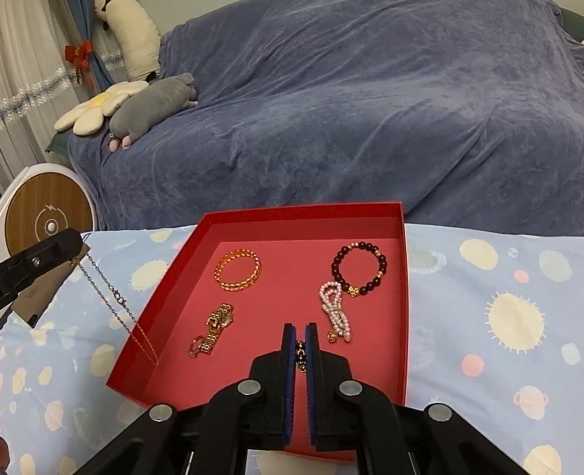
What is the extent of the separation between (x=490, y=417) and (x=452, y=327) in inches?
3.51

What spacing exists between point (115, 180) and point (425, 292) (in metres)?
1.160

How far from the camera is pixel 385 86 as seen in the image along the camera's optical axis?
2.524ft

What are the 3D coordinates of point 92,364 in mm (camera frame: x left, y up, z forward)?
(247, -150, 265)

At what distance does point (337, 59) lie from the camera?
0.897 meters

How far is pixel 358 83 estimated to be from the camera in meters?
0.841

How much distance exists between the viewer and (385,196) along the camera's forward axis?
0.705 metres

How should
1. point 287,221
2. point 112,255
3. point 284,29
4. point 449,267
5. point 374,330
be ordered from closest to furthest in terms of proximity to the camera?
1. point 374,330
2. point 449,267
3. point 287,221
4. point 112,255
5. point 284,29

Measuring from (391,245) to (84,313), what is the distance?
17.08 inches

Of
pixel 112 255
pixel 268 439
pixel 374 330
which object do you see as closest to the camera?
pixel 268 439

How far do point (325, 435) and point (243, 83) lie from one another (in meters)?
1.251

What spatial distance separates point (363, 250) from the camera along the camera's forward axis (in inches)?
12.07

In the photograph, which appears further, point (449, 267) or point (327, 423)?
point (449, 267)

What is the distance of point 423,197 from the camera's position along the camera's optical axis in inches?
26.51

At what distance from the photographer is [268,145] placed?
2.490ft

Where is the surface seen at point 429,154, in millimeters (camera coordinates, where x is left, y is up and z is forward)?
(-334, 207, 626)

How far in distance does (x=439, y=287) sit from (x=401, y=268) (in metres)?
0.045

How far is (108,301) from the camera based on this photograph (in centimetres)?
34.3

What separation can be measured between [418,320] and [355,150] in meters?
0.546

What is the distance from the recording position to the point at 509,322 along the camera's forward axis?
19.9cm

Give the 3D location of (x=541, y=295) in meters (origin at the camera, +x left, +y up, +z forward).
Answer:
(-0.253, -0.054, 0.205)

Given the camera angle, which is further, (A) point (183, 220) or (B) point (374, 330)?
(A) point (183, 220)

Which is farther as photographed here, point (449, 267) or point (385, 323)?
point (449, 267)
